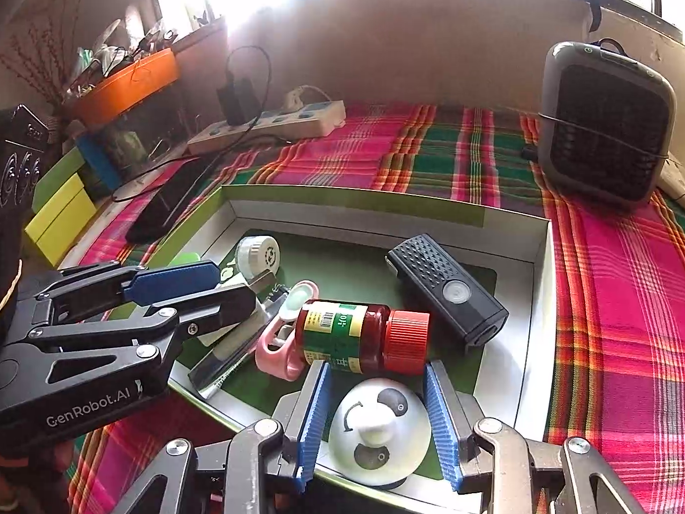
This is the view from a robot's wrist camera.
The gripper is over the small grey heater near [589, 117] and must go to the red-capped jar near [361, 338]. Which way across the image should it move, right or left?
left

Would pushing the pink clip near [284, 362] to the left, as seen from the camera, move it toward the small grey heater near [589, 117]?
no

